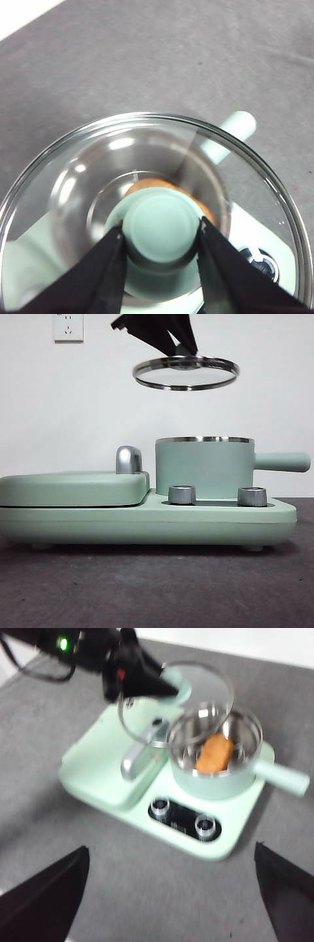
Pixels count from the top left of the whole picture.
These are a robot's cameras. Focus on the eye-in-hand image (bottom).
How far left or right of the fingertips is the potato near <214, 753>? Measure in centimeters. 6.7 cm right or so.
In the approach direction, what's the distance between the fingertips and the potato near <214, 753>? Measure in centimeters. Approximately 34.6 cm.
